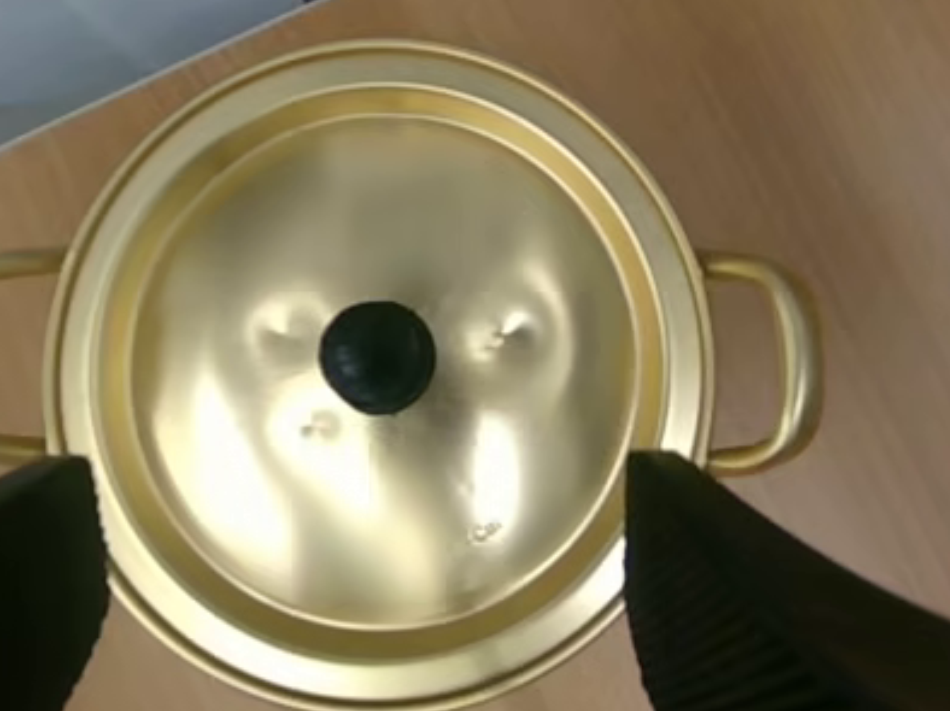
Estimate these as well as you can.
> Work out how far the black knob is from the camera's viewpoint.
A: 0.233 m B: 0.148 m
A
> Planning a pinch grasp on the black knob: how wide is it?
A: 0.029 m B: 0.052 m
A
